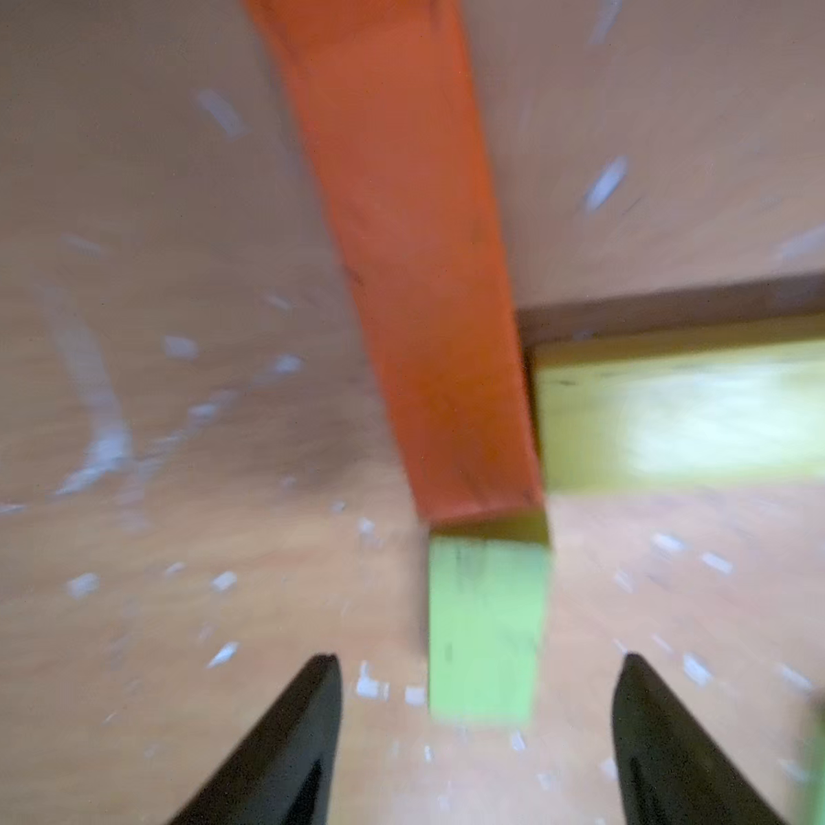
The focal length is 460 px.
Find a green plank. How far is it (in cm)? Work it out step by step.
Position in the image: (485, 628)
Opposite edges: (428, 629), (543, 630)
Size in the image = sqrt((543 - 428)^2 + (630 - 629)^2) = 115 px
True size ≈ 3.0 cm
Distance from the camera = focal length * true size / size in the image = 460 * 3.0 / 115 = 12.0 cm
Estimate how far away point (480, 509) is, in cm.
10.5
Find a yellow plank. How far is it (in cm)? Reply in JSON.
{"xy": [793, 408], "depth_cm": 9.6}
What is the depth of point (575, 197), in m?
0.09
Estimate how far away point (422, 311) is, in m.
0.09
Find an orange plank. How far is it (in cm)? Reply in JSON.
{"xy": [399, 249], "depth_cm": 8.3}
